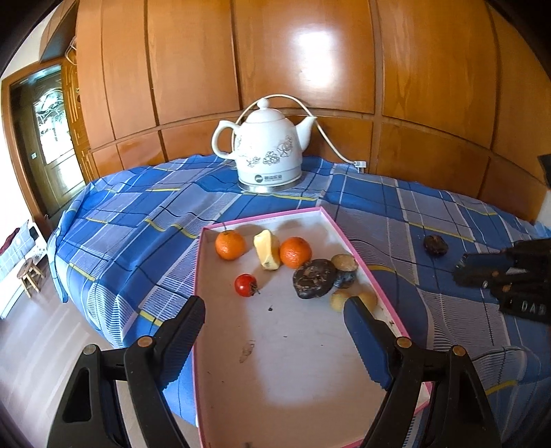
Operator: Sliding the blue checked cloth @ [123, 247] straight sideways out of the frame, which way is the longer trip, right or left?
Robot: right
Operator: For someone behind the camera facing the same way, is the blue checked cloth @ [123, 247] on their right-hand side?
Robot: no
